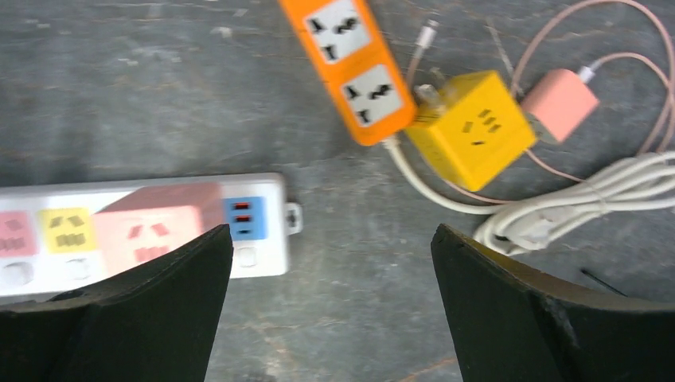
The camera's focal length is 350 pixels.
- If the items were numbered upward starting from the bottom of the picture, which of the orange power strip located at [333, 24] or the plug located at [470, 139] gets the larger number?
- The orange power strip.
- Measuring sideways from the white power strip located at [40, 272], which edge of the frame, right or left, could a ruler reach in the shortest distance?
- Left.
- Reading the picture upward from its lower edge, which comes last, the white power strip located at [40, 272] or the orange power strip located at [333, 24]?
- The orange power strip.
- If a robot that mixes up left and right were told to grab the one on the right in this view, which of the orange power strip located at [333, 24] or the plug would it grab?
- The orange power strip.
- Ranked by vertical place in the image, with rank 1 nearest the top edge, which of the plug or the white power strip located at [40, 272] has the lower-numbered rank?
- The plug.
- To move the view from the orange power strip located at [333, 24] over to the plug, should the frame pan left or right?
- Right.
